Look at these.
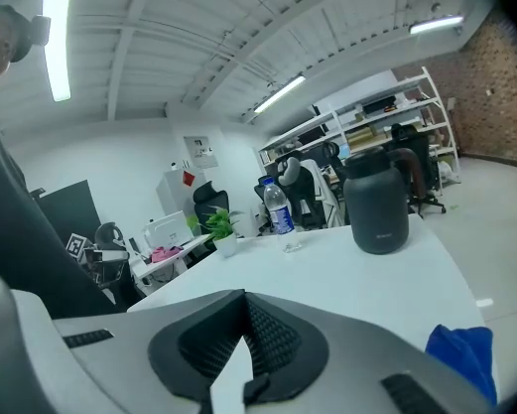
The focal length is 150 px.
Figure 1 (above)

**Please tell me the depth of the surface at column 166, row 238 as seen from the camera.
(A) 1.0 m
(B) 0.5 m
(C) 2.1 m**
(A)

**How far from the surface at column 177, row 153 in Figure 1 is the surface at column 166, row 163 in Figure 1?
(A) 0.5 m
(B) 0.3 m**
(B)

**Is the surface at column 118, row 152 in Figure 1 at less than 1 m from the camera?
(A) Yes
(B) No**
(B)

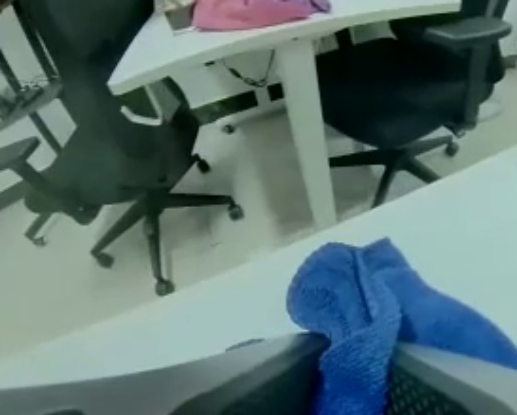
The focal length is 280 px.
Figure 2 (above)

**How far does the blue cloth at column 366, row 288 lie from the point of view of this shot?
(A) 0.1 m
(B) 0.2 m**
(A)

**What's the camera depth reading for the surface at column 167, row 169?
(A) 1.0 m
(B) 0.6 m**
(A)

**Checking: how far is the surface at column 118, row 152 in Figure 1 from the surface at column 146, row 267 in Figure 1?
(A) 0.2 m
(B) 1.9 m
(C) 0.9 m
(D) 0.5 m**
(B)

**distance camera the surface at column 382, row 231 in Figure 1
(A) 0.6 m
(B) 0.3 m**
(B)

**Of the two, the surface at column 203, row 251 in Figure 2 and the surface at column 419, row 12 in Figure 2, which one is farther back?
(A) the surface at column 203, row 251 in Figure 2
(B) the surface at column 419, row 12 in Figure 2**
(A)

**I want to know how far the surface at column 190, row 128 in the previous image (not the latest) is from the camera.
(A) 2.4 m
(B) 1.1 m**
(A)

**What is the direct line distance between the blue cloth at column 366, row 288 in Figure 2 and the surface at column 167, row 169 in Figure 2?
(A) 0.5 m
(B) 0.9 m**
(B)

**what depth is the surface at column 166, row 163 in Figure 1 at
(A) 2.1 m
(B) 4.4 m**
(A)

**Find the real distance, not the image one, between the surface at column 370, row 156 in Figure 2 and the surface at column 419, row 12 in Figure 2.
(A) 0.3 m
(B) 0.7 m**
(B)

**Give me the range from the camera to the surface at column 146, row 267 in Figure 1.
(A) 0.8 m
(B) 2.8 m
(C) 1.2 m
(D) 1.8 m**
(A)

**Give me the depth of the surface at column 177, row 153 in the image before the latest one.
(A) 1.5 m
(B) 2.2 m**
(B)

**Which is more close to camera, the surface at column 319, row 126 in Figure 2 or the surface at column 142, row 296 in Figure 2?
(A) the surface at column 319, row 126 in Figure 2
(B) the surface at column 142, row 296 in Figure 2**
(A)

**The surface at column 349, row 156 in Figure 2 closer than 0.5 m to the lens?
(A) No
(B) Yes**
(A)

